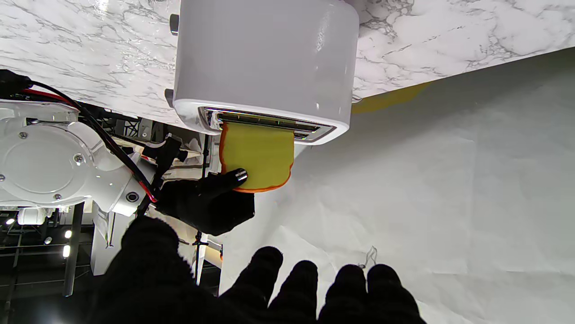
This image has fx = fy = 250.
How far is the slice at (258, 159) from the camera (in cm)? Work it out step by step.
True span: about 10.3 cm
Edges: (219, 154), (292, 164)
Apparent span = sqrt((292 - 219)^2 + (164 - 154)^2) = 74 px
Depth = focal length * true span / apparent span = 250 * 10.3 / 74 = 34.8 cm
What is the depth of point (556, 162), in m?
0.459
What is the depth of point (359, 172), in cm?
76.1
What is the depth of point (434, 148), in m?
0.622
